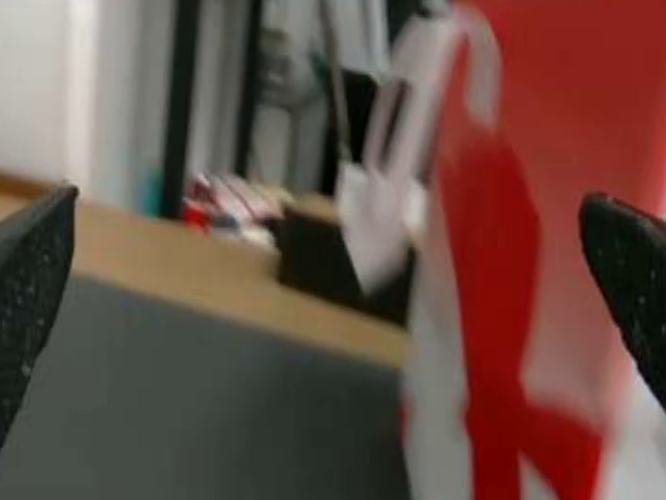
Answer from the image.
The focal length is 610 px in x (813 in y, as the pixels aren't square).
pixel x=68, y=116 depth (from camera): 82.7 centimetres.
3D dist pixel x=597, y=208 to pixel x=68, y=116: 83.8 centimetres.
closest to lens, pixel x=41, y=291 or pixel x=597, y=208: Pixel x=41, y=291.
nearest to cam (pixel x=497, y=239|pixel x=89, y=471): Pixel x=497, y=239.
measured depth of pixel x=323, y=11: 282.3 centimetres.
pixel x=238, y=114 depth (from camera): 150.3 centimetres.
